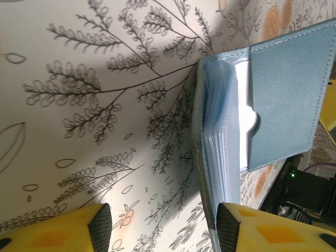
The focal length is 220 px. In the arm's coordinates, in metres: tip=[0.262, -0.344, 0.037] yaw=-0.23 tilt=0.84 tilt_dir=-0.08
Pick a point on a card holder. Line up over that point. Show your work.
Card holder: at (283, 94)
Going straight down, the gripper lands at: (130, 193)
Offset right in the picture ≈ 0.102 m
Offset up in the picture ≈ 0.039 m
Picture right, in the arm's axes = (cos(yaw), sin(yaw)) = (cos(-0.23), sin(-0.23)) = (0.974, -0.228)
Picture up, in the arm's axes = (-sin(yaw), cos(yaw)) = (0.228, 0.974)
Move = offset right · picture right + offset up · picture up = 0.102 · (0.974, -0.228) + 0.039 · (0.228, 0.974) = (0.108, 0.015) m
Goal = tip + move = (0.262, -0.344) + (0.108, 0.015) = (0.370, -0.329) m
Length of the move = √(0.108² + 0.015²) = 0.109 m
Lined up before the move (within 0.02 m)? 0.109 ≥ 0.02, so no
